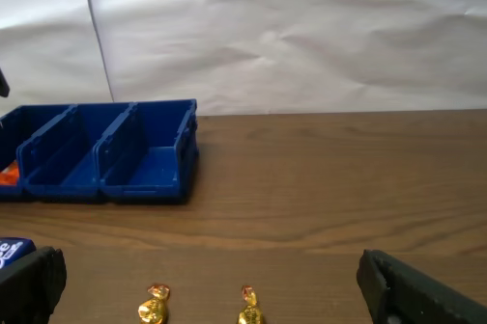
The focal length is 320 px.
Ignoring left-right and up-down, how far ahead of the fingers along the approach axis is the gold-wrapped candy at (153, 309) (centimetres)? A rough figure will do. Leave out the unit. 10
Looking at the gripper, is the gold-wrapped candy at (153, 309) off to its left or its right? left
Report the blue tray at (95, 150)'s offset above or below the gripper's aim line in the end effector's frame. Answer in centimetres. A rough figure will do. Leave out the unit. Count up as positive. -10
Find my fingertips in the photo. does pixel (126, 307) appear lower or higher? lower
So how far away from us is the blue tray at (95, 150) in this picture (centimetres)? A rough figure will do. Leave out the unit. 37
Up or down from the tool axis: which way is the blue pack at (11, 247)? down
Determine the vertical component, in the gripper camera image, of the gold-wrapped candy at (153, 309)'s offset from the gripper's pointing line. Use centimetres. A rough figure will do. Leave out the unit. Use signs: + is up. -17
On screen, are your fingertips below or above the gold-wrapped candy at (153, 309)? above
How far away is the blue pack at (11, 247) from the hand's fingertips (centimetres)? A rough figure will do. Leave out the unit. 30
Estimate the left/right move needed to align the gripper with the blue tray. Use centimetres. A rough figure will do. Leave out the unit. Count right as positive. -15
